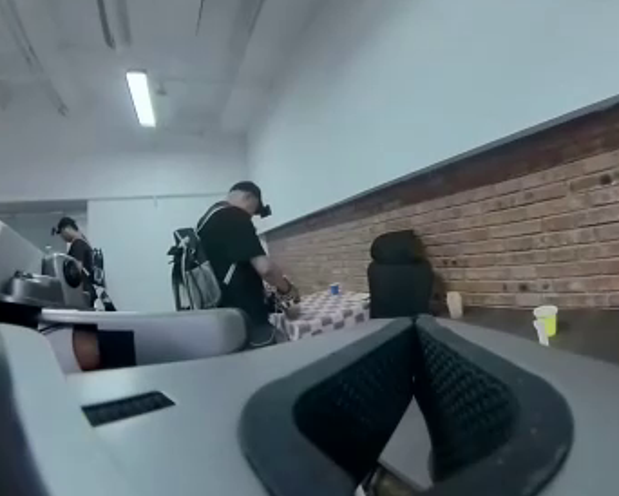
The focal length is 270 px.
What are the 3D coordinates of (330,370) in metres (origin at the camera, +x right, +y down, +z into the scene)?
(0.005, 0.037, 0.085)

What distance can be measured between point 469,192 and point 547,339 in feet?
2.101

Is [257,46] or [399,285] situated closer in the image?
[399,285]

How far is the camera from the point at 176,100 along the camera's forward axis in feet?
10.622

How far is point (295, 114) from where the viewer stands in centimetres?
225.3

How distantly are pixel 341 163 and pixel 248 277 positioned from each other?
843 mm

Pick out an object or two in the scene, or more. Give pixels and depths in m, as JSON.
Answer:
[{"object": "yellow cup", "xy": [545, 321], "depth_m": 0.594}]

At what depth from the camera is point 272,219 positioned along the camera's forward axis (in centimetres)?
324.5

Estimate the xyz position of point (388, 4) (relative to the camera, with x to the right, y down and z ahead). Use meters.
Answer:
(0.305, -1.237, 1.021)

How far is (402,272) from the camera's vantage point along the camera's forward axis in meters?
1.291

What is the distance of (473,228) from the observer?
0.989m

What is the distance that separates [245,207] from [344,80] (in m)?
0.947

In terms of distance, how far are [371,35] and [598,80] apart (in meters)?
1.199

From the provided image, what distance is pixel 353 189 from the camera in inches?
61.10

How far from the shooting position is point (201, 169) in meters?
4.049

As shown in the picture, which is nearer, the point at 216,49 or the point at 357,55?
the point at 357,55

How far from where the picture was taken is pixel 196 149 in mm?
4014

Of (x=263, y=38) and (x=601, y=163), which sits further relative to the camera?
(x=263, y=38)
